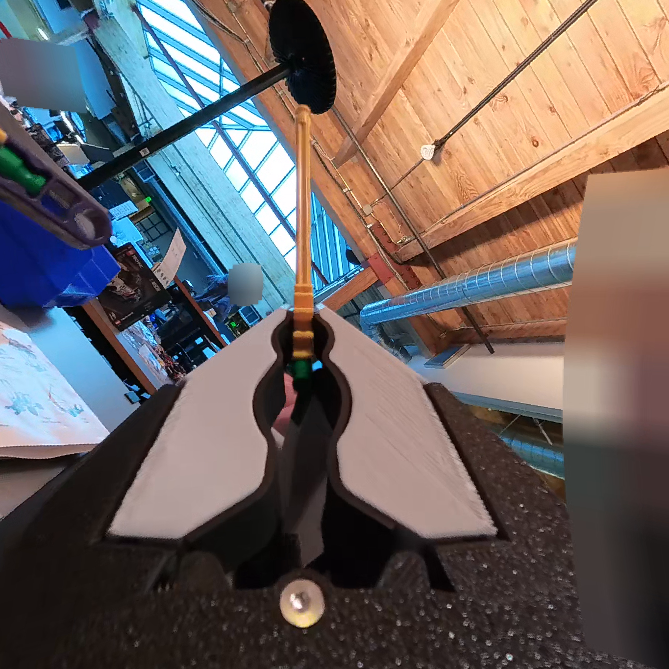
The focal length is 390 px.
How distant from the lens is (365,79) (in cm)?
371.5

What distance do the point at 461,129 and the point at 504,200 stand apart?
0.735 meters

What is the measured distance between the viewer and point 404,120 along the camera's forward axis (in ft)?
11.900

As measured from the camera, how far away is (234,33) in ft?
13.732

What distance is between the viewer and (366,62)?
3600 millimetres

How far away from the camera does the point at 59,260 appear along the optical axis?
1.265 feet

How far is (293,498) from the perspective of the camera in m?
0.140

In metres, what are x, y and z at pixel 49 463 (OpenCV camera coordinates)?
(-0.205, 0.094, 0.266)

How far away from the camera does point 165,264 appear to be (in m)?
2.153

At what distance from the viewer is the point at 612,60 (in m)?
2.233

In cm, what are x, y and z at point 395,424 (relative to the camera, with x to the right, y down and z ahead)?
(1.2, 2.0, 8.3)

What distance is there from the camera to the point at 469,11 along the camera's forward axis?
265.6 cm

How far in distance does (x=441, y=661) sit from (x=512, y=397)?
3.283 metres

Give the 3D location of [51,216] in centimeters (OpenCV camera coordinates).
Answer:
(-6.1, -2.5, 8.2)
